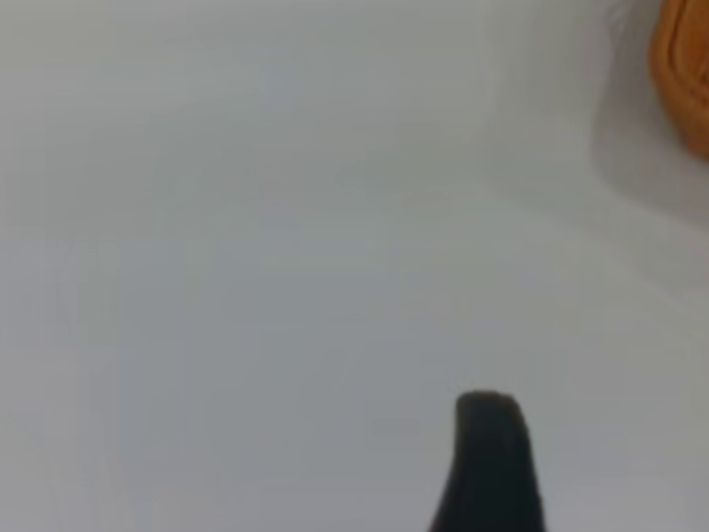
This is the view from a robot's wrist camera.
point (x=380, y=12) distance from lens	593 millimetres
distance from point (x=178, y=390) to point (x=459, y=169)	189 millimetres
camera-to-point (x=238, y=79) distance	581 millimetres
point (x=238, y=79) → point (x=372, y=414) length	206 millimetres
depth to point (x=372, y=414)	514 millimetres
lens-to-point (x=336, y=131) distance	568 millimetres
range to point (x=99, y=332)	533 millimetres
